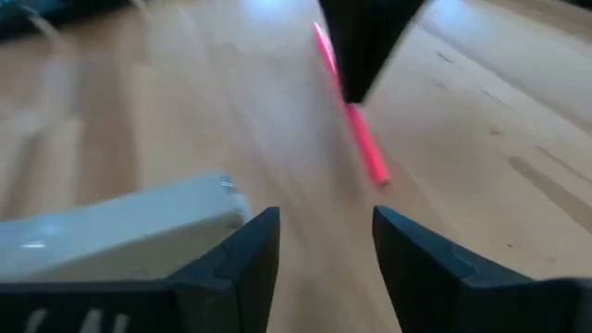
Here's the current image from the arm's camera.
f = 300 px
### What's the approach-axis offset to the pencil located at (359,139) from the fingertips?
Estimated 7.3 centimetres.

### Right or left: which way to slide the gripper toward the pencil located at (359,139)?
Right, judging by the image.

